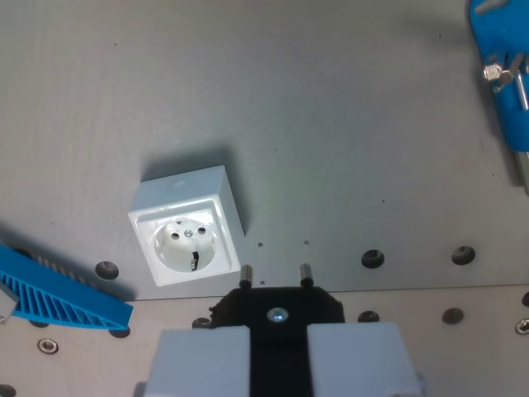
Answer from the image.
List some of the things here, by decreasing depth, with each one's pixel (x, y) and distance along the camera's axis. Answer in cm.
blue plastic fixture: [46, 295]; 37.9 cm
white power socket: [188, 226]; 34.3 cm
blue plastic bracket: [502, 31]; 31.2 cm

